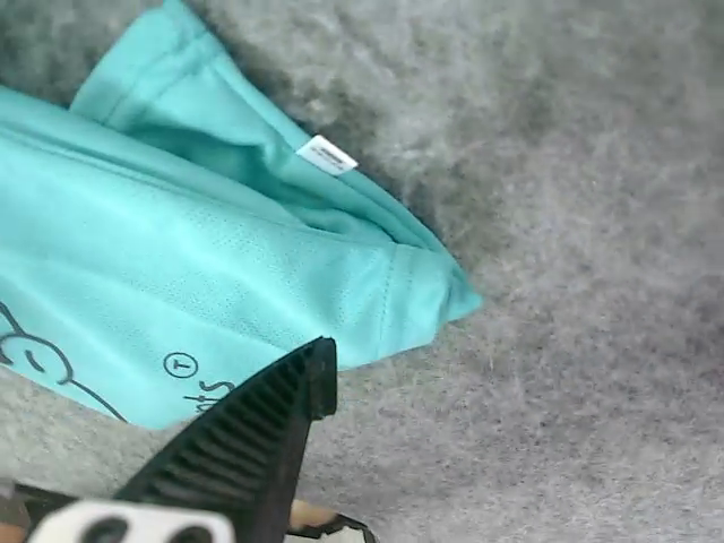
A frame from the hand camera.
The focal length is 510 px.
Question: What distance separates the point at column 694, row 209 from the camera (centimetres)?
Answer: I'd estimate 17.0 centimetres.

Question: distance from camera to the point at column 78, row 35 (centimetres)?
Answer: 14.8 centimetres or so.

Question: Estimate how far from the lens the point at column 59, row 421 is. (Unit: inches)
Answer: I'd say 9.5 inches.

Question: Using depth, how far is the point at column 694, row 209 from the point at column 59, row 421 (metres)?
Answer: My estimate is 0.280 metres.

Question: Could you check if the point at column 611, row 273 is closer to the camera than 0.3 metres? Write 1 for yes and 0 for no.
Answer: 1

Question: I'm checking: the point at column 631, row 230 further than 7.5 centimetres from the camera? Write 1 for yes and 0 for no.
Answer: 1

